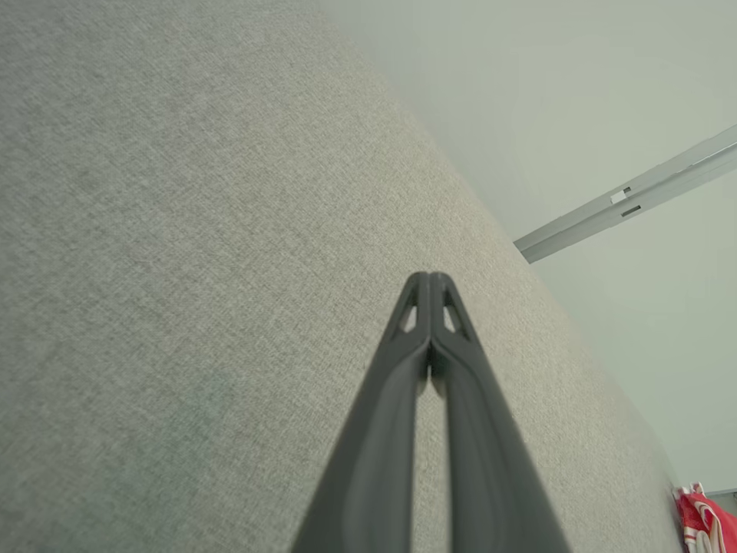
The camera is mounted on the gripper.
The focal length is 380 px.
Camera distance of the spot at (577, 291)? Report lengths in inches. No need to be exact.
Approximately 31in.
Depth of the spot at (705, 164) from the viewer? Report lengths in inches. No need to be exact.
Approximately 22in.
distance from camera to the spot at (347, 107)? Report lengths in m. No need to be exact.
Approximately 0.29m.
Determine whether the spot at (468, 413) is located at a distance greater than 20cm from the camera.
No.
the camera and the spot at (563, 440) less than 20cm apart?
No.
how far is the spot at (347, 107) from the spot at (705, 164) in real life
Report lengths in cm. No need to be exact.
Approximately 64cm.
